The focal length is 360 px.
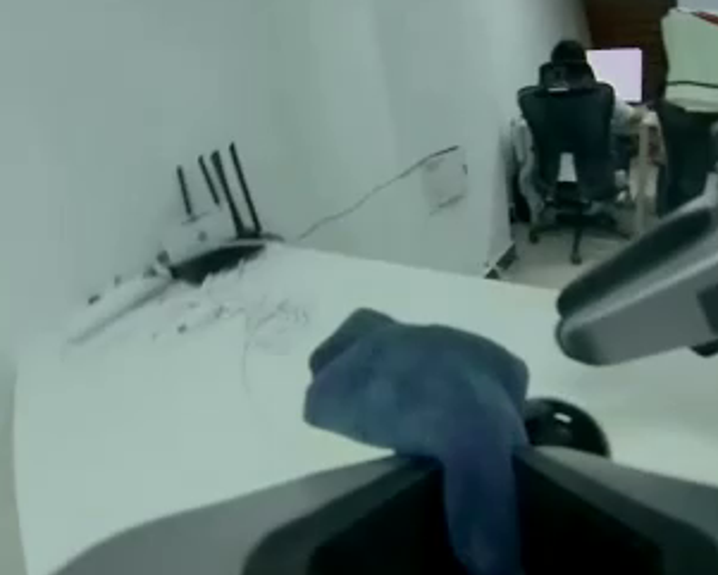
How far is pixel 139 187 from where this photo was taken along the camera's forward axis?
2.678 ft

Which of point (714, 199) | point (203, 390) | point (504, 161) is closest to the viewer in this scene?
point (714, 199)

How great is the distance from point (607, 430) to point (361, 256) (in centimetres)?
92.1

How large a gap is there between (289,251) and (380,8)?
31.84 inches

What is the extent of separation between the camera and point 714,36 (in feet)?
1.793

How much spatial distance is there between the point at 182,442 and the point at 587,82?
193.7cm

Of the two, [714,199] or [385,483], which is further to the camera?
[714,199]

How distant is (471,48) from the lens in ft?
4.328

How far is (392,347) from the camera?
11.2cm

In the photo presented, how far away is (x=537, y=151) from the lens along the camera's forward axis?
167.7cm

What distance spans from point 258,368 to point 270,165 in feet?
2.451

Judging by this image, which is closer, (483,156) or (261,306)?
(261,306)

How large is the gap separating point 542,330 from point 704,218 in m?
0.237

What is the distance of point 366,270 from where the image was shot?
1.918ft

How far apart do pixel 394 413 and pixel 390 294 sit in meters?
0.397

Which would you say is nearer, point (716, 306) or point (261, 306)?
point (716, 306)

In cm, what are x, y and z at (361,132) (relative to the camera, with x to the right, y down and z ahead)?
(-0.7, -47.9, 107.8)

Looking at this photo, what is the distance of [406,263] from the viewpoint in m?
1.232

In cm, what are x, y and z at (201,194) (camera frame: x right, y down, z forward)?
(-40.9, -23.1, 91.9)

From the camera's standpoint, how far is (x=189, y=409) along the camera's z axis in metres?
0.398

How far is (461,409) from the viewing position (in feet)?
0.319

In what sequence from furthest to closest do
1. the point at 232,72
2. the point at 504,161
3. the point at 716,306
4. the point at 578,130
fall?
the point at 504,161
the point at 578,130
the point at 232,72
the point at 716,306

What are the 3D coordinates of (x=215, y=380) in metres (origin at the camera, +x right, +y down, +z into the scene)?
(-0.172, 0.109, 0.431)
